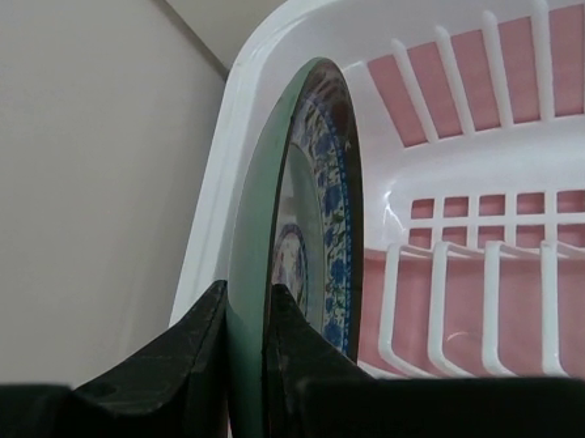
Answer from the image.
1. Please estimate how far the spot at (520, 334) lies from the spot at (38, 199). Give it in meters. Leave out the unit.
0.299
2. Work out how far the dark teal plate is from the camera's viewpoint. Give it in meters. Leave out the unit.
0.208
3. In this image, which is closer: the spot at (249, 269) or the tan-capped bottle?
No tan-capped bottle in view
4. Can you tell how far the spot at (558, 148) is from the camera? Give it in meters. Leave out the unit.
0.286
